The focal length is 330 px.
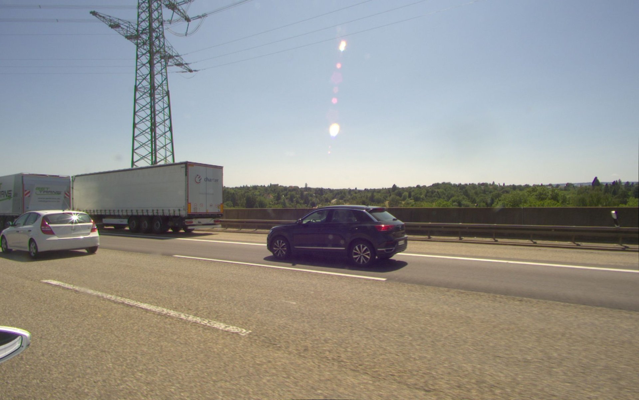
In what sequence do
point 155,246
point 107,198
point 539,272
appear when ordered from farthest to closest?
point 107,198, point 155,246, point 539,272

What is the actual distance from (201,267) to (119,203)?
1712 centimetres

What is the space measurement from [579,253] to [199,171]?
56.7 feet

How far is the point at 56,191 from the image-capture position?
70.8 feet

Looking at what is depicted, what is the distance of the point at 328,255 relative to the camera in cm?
867

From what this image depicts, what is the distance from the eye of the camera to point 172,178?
18767mm

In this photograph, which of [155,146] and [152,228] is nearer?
[152,228]

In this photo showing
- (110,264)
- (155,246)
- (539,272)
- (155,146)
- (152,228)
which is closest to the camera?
(539,272)

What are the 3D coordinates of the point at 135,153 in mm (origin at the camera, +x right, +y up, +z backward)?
(-38042, 10375, -67302)

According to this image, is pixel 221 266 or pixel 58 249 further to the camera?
pixel 58 249

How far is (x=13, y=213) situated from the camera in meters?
21.1

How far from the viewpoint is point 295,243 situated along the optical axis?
30.5 feet

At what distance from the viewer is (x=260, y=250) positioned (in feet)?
37.9

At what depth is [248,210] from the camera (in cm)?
2220

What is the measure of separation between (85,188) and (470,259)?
87.0 ft

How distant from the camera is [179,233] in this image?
65.3 ft

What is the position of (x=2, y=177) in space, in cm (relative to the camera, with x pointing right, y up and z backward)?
(-2144, 185, -2210)

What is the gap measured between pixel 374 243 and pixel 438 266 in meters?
1.81

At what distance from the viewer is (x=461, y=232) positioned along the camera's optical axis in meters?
15.0

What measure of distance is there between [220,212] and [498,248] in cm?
1447

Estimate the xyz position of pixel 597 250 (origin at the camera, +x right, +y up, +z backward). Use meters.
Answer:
(9.53, -1.45, -11.22)

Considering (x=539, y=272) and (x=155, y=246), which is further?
(x=155, y=246)

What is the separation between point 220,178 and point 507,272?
15.9 m
